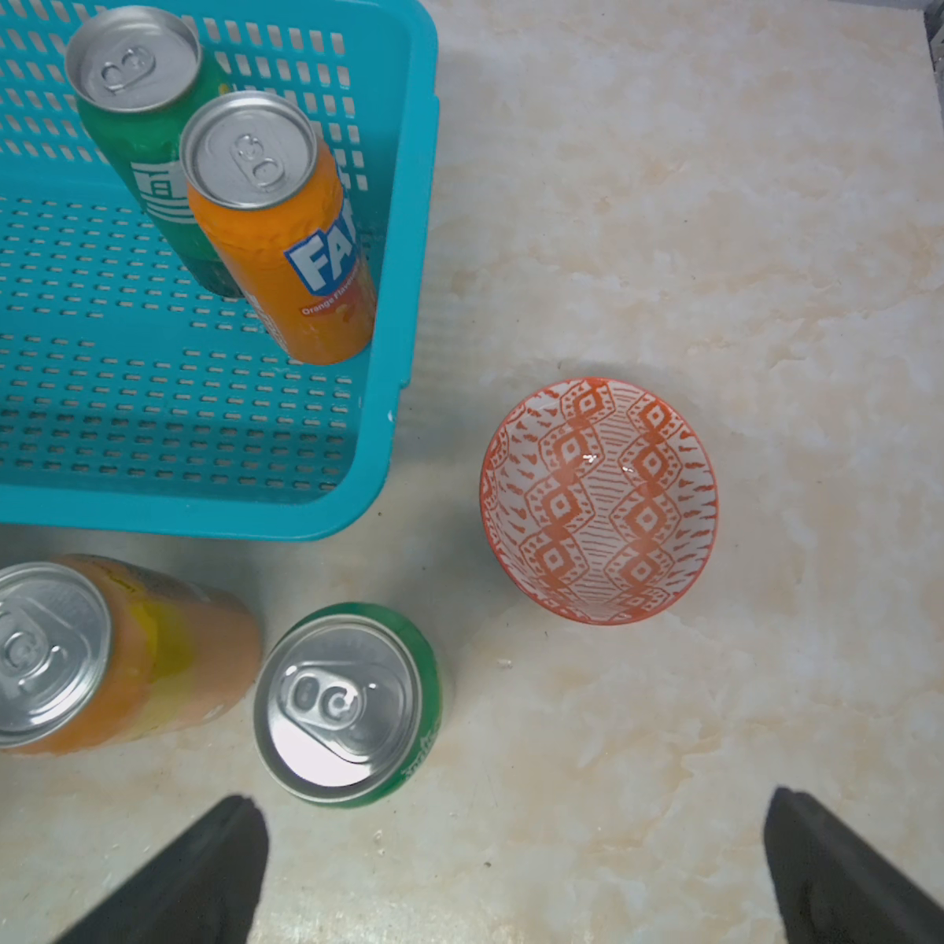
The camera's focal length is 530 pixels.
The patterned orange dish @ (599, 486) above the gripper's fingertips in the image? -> Yes.
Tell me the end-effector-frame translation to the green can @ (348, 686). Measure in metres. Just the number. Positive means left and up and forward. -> 0.057, -0.040, 0.067
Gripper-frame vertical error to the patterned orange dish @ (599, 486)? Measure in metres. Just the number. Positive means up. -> -0.039
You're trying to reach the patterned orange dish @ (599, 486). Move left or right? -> right
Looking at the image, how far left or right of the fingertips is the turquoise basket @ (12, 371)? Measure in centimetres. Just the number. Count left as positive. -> 29.3
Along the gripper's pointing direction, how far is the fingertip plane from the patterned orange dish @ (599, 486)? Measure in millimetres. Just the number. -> 208
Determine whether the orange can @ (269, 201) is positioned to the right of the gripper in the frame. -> No.
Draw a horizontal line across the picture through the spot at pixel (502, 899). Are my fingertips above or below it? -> Above.
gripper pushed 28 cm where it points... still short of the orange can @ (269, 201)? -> No.
